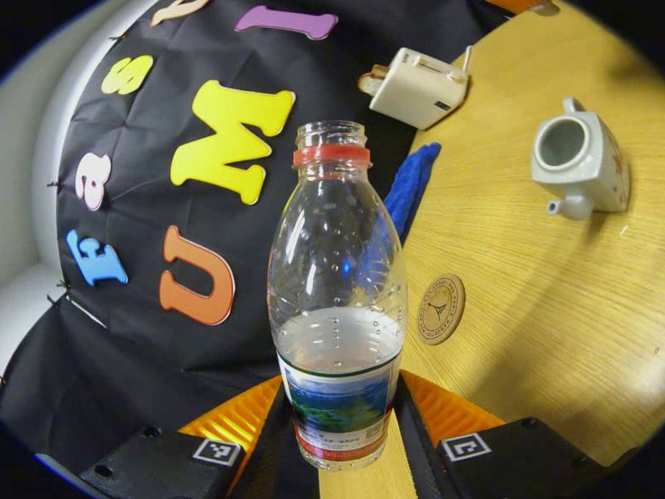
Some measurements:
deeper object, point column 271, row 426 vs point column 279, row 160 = Point column 279, row 160
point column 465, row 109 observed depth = 40 centimetres
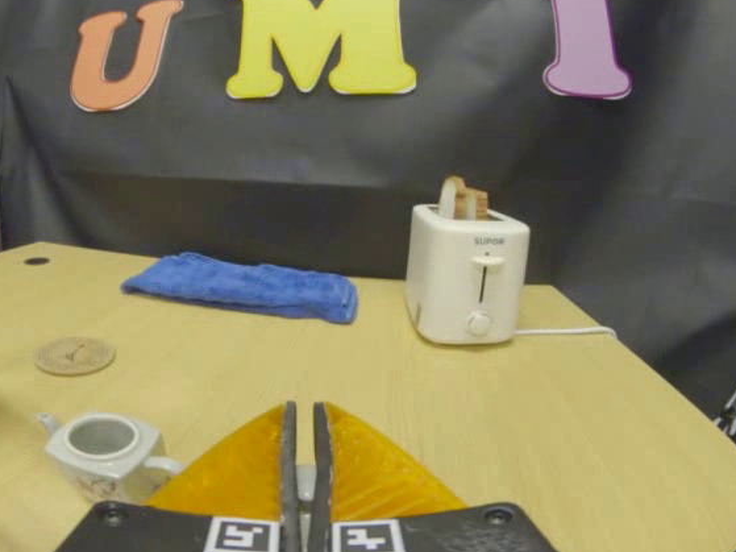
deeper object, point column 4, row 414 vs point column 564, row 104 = Point column 564, row 104
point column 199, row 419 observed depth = 32 centimetres
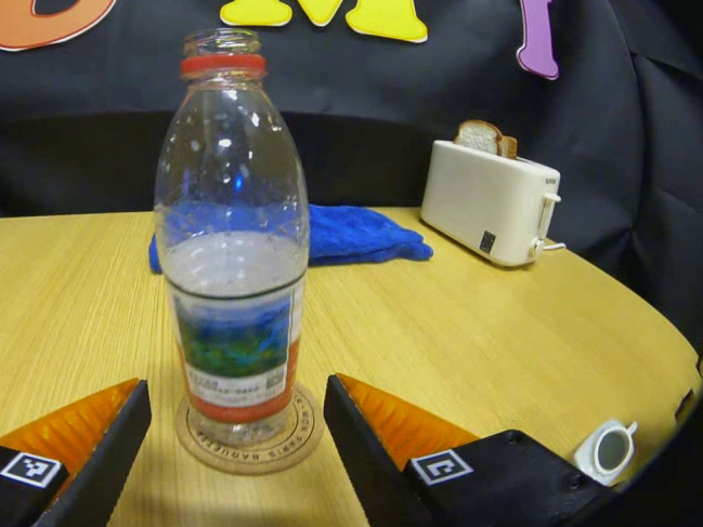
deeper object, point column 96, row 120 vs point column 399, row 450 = Point column 96, row 120
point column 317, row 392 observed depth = 21 centimetres
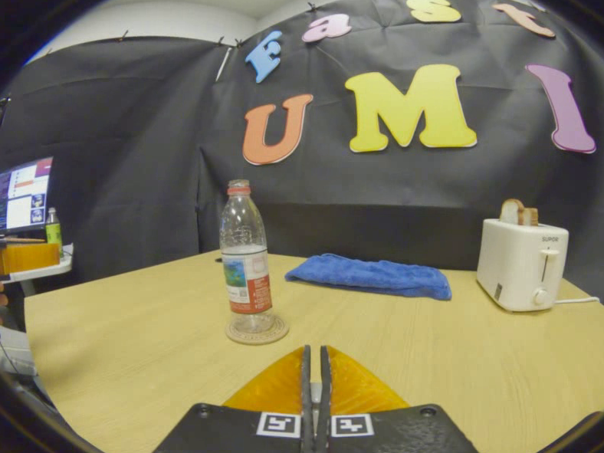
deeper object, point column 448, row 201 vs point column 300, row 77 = Point column 300, row 77
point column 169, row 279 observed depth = 55 centimetres
